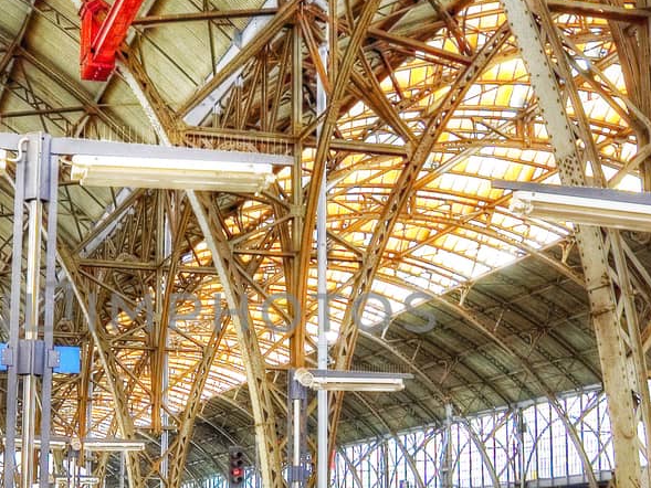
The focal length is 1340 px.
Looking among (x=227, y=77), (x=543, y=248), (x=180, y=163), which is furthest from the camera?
(x=543, y=248)

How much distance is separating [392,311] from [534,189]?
4280 centimetres

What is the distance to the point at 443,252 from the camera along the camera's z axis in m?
48.8

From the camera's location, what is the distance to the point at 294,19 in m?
20.3

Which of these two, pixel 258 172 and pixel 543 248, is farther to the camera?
pixel 543 248

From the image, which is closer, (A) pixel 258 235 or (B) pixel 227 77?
(B) pixel 227 77

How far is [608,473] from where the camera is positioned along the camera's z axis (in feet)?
181

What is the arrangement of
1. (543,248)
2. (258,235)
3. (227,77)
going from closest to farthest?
(227,77) → (258,235) → (543,248)

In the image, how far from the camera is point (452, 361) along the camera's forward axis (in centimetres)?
5920

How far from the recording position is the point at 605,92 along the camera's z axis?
1323 centimetres

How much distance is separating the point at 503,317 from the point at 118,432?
833 inches

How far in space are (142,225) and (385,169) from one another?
9619 millimetres

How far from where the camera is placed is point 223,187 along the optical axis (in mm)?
10016

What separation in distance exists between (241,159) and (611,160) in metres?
27.9

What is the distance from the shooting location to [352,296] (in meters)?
24.2

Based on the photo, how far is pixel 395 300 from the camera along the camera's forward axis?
53172 millimetres

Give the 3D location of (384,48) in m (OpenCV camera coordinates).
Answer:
(1.00, -3.44, 24.04)

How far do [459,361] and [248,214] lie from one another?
21542mm

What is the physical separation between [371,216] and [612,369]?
29.1 meters

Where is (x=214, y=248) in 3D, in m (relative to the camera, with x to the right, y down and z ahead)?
(-1.88, 0.08, 22.75)

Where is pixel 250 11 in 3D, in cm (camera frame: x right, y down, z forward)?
(-117, -357, 2077)

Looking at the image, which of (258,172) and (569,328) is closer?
(258,172)

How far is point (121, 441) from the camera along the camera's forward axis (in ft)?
91.2
